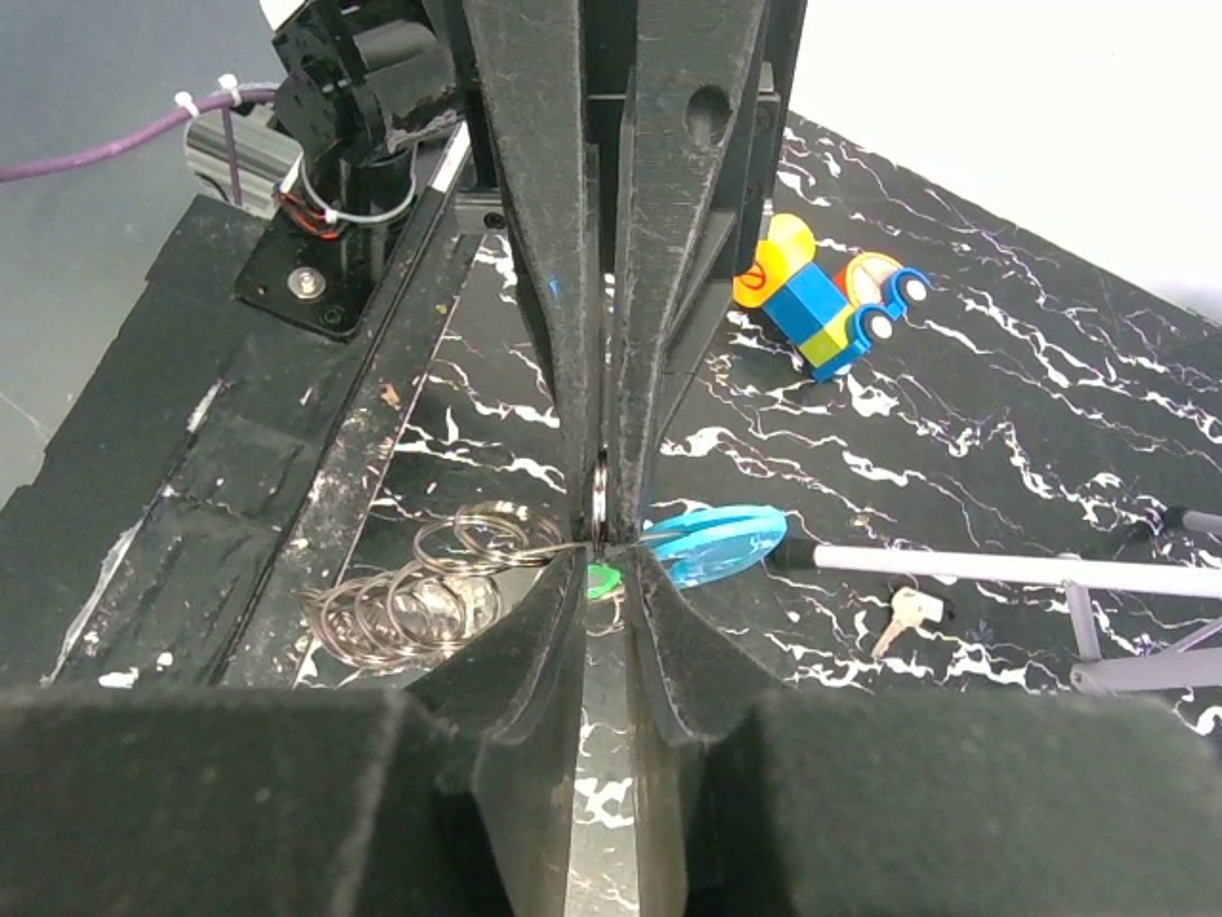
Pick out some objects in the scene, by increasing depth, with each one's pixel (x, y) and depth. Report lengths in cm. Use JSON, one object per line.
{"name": "small key", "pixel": [911, 608], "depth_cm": 48.6}
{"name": "colorful toy truck", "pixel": [833, 323], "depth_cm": 48.7}

